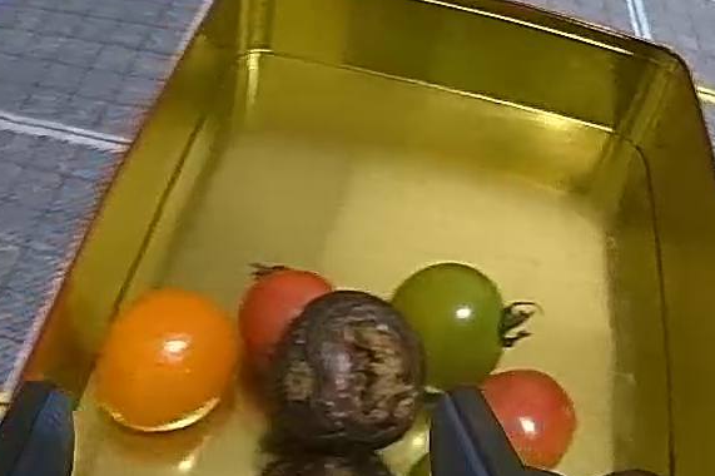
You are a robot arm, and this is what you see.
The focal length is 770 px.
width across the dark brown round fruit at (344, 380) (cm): 3.7
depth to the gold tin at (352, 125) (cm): 28.5
